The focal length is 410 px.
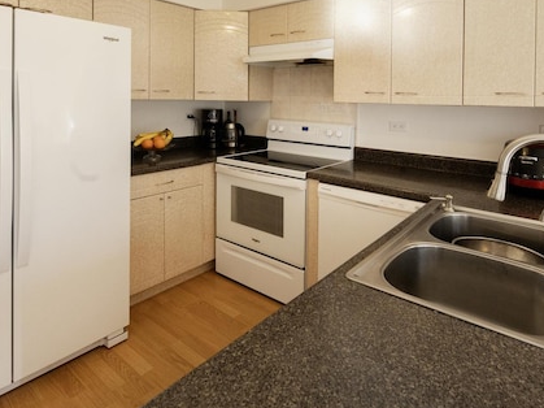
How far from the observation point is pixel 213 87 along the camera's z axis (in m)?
3.21

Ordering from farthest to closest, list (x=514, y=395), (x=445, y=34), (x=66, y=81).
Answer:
(x=445, y=34) → (x=66, y=81) → (x=514, y=395)

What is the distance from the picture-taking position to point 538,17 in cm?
194

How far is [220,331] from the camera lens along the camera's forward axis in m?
2.50

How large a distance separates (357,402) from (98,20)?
276 centimetres

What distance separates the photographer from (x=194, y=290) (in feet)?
9.91

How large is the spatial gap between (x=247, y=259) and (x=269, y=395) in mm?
2389

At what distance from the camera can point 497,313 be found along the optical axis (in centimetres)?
116

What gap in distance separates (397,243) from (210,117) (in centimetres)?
262

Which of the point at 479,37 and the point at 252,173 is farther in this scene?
the point at 252,173

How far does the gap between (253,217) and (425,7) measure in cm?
167

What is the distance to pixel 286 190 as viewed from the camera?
267 centimetres

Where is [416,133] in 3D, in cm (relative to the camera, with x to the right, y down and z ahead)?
(97, -47, 274)

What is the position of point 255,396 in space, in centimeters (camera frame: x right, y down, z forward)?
(-2, 29, 61)

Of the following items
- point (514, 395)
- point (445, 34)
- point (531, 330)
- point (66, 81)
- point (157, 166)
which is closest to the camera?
point (514, 395)

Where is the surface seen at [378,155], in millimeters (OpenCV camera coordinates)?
(764, -345, 2908)

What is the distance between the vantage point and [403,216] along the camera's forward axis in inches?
85.2

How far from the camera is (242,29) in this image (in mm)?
3239

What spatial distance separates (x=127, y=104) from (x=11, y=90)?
21.8 inches

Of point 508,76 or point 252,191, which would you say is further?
point 252,191

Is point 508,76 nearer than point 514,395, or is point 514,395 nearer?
point 514,395

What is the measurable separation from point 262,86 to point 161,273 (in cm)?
170

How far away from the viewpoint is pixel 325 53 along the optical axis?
2692 millimetres
